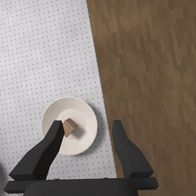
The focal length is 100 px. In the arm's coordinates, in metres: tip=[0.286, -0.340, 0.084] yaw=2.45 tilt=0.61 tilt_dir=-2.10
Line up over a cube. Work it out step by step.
Cube: at (69, 126)
Going straight down, the gripper lands at: (98, 112)
Gap right in the image ≈ -0.077 m
Gap up in the image ≈ -0.037 m
Image right, in the arm's axes = (cos(yaw), sin(yaw)) = (cos(2.45), sin(2.45)) = (-0.770, 0.638)
Image up, in the arm's axes = (-sin(yaw), cos(yaw)) = (-0.638, -0.770)
Move = gap right * image right + gap up * image up = -0.077 * (-0.770, 0.638) + (-0.037) * (-0.638, -0.770) = (0.083, -0.021) m
Goal = tip + move = (0.286, -0.340) + (0.083, -0.021) = (0.369, -0.361) m
Distance to move = sqrt(0.083^2 + (-0.021)^2) = 0.086 m
Lined up before the move (within 0.02 m)? 0.086 >= 0.02, so no
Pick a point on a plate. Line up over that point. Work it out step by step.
Plate: at (77, 115)
Going straight down, the gripper lands at: (98, 112)
Gap right in the image ≈ -0.064 m
Gap up in the image ≈ -0.012 m
Image right, in the arm's axes = (cos(yaw), sin(yaw)) = (cos(2.45), sin(2.45)) = (-0.770, 0.638)
Image up, in the arm's axes = (-sin(yaw), cos(yaw)) = (-0.638, -0.770)
Move = gap right * image right + gap up * image up = -0.064 * (-0.770, 0.638) + (-0.012) * (-0.638, -0.770) = (0.057, -0.032) m
Goal = tip + move = (0.286, -0.340) + (0.057, -0.032) = (0.343, -0.372) m
Distance to move = sqrt(0.057^2 + (-0.032)^2) = 0.065 m
Lined up before the move (within 0.02 m)? 0.065 >= 0.02, so no
